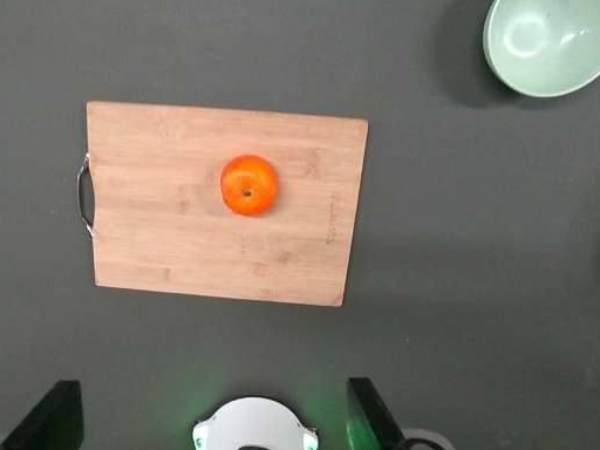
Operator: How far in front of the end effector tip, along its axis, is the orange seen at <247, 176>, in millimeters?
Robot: 342 mm in the pointing direction.
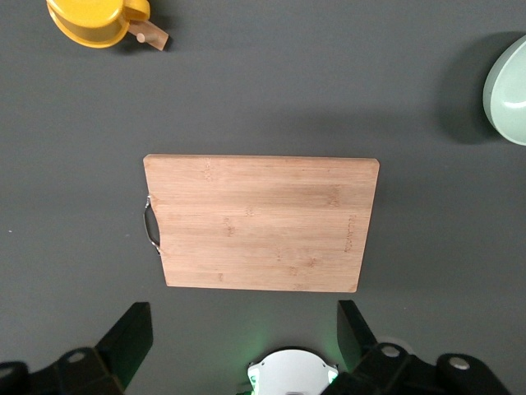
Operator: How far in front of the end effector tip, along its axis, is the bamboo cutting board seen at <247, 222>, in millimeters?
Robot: 326 mm in the pointing direction.
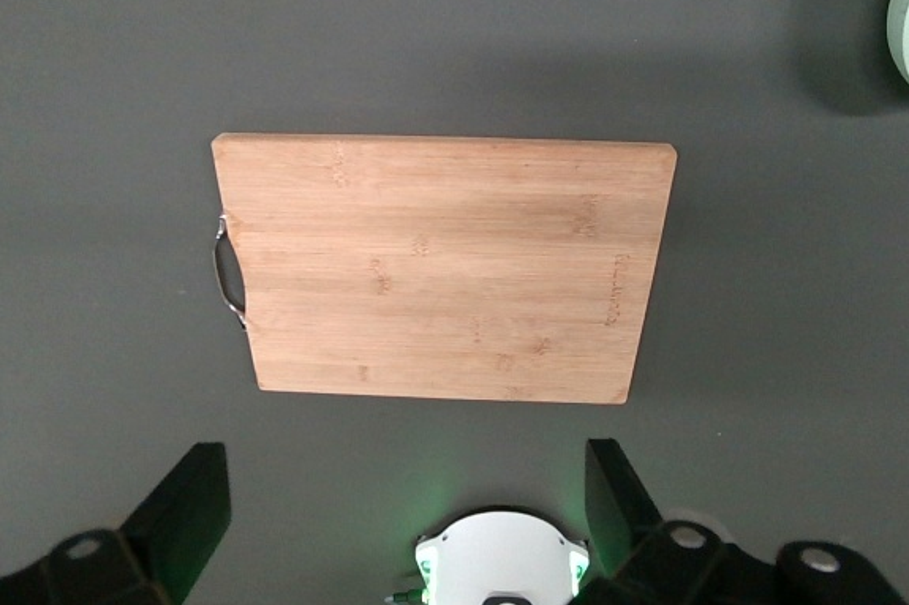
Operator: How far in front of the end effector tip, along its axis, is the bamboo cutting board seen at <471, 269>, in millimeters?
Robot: 318 mm in the pointing direction.
